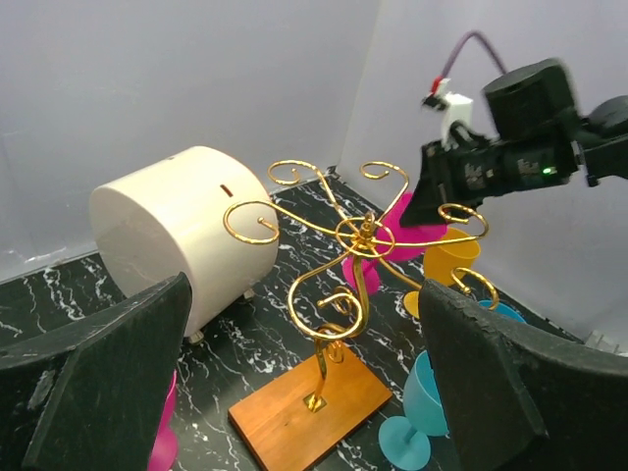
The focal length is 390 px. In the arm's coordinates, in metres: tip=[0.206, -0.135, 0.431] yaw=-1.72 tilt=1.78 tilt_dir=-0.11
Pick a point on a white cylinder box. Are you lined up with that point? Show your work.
White cylinder box: pixel (158, 228)
Where the gripper would land if lowered straight down: below the picture
Gap right in the picture ≈ -0.141 m
Gap up in the picture ≈ 0.261 m
Picture right, in the arm's axes = (cos(yaw), sin(yaw)) = (cos(-1.72), sin(-1.72)) = (-0.149, -0.989)
Picture up, in the arm's axes = (-sin(yaw), cos(yaw)) = (0.989, -0.149)
Move = gap right × picture right + gap up × picture up = -0.141 × (-0.149, -0.989) + 0.261 × (0.989, -0.149) = (0.279, 0.101) m
Target = tip + move = (0.206, -0.135) + (0.279, 0.101) = (0.485, -0.034) m
Distance to move = √(0.279² + 0.101²) = 0.297 m
Lined up (within 0.02 m)? 0.297 ≥ 0.02, so no
